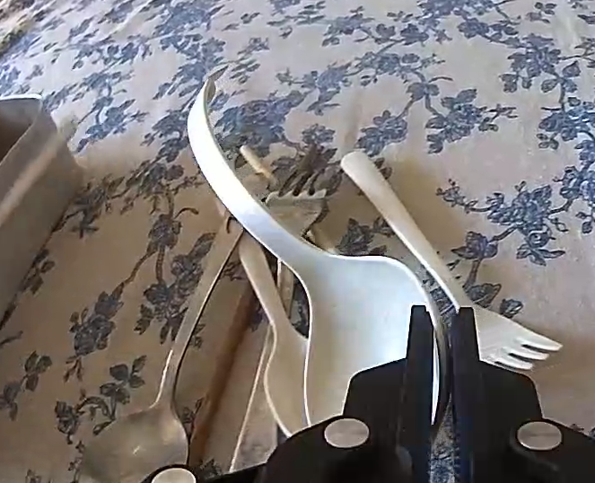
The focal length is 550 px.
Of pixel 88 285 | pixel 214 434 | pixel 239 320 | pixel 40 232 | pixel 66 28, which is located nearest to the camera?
pixel 214 434

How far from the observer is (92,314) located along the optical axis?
0.250 m

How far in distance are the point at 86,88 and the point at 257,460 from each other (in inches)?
13.20

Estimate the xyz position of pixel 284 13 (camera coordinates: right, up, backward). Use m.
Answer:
(-0.016, 0.177, -0.413)

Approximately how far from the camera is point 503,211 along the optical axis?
0.229 m

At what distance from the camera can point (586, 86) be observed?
0.894 ft

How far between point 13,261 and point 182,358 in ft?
0.397

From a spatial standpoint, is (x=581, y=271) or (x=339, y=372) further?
(x=581, y=271)

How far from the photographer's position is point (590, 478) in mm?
63

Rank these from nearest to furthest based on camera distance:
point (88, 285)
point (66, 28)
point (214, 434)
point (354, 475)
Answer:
point (354, 475) → point (214, 434) → point (88, 285) → point (66, 28)

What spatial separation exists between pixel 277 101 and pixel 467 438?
0.275 meters

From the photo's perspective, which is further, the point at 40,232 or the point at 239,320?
the point at 40,232

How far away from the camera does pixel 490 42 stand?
0.324 metres

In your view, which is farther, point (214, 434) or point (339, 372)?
point (214, 434)

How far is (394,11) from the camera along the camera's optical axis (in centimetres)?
37.7

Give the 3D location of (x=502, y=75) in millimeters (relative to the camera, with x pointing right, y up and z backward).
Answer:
(117, 97, -296)

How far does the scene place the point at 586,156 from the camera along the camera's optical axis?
237mm

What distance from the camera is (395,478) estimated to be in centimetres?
7.4

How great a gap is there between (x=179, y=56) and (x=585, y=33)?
29.5 cm

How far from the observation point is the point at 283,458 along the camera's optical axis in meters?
0.076

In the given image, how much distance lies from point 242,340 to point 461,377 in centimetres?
13.6

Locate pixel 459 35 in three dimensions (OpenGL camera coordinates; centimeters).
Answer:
(10.4, 13.7, -33.6)

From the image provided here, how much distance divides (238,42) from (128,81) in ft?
0.294
